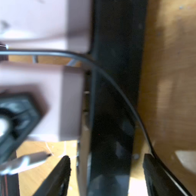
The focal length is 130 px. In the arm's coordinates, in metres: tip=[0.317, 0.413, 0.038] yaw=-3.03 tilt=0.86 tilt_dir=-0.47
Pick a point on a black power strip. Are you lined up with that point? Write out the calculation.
Black power strip: pixel (113, 93)
Going straight down, the gripper lands at: (110, 162)
Offset right in the picture ≈ 0.003 m
Offset up in the picture ≈ 0.048 m
Picture right, in the arm's axes = (cos(yaw), sin(yaw)) = (cos(-3.03), sin(-3.03)) = (-0.994, -0.111)
Picture up, in the arm's axes = (-sin(yaw), cos(yaw)) = (0.111, -0.994)
Move = offset right × picture right + offset up × picture up = 0.003 × (-0.994, -0.111) + 0.048 × (0.111, -0.994) = (0.002, -0.048) m
Goal = tip + move = (0.317, 0.413) + (0.002, -0.048) = (0.319, 0.365) m
Length of the move = √(0.002² + (-0.048)²) = 0.048 m
Lined up (within 0.02 m)? 0.048 ≥ 0.02, so no
